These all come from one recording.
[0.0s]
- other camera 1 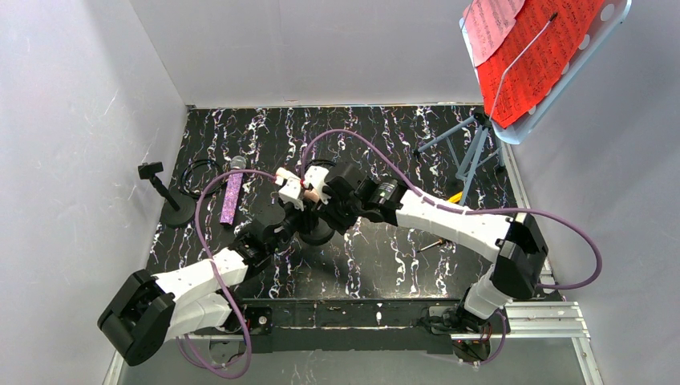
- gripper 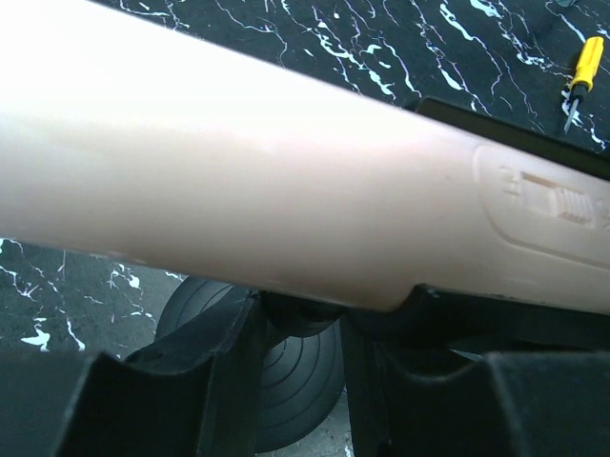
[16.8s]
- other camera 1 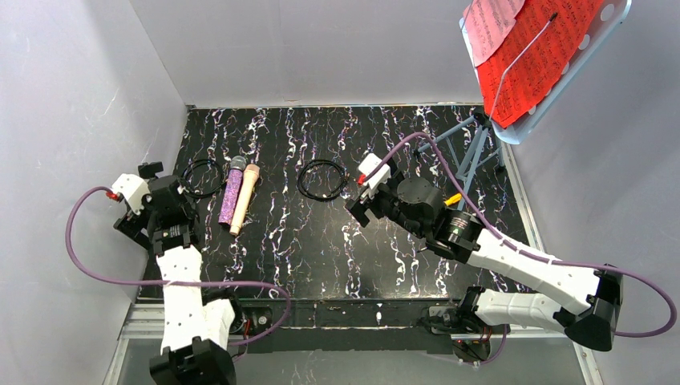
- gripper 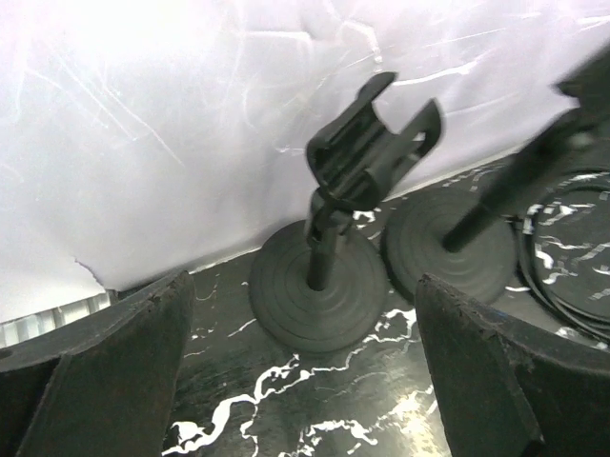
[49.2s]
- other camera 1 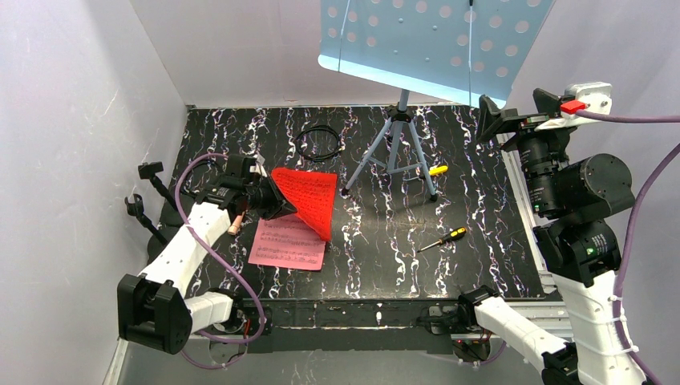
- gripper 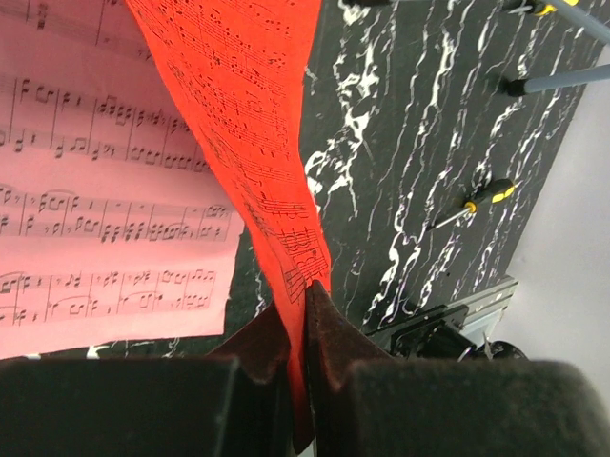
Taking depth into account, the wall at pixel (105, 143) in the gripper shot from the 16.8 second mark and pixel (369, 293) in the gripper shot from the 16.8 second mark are 21.7cm apart.
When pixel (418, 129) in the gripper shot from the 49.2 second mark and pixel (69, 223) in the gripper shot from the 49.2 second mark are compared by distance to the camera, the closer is pixel (69, 223) in the gripper shot from the 49.2 second mark.
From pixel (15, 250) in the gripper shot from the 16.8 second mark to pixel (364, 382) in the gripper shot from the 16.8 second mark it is 24.9cm.
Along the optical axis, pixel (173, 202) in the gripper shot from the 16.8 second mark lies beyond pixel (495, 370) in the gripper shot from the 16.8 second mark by 16.4cm.
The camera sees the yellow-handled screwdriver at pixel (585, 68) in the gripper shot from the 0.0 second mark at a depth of 39.9cm.
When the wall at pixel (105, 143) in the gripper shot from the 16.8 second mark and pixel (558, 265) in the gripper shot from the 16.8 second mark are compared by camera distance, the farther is pixel (558, 265) in the gripper shot from the 16.8 second mark.
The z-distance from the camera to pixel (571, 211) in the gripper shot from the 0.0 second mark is 6.5cm.
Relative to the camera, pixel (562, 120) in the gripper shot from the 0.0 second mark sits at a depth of 38.5cm.
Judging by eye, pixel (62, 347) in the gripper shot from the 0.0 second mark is 22.5cm from the camera.
